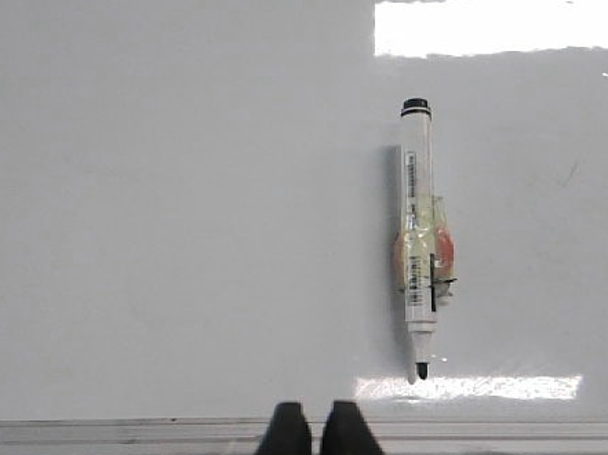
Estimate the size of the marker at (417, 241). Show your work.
True size: about 13.7 cm
Edges: (415, 98), (419, 377)
Apparent size = sqrt((419 - 415)^2 + (377 - 98)^2) = 279 px
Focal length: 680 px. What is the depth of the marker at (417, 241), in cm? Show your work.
Depth = focal length * true size / apparent size = 680 * 13.7 / 279 = 33.4 cm
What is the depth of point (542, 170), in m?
0.359
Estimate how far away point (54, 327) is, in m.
0.332
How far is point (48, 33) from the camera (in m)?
0.376
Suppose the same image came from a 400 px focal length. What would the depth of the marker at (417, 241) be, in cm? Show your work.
Depth = focal length * true size / apparent size = 400 * 13.7 / 279 = 19.6 cm
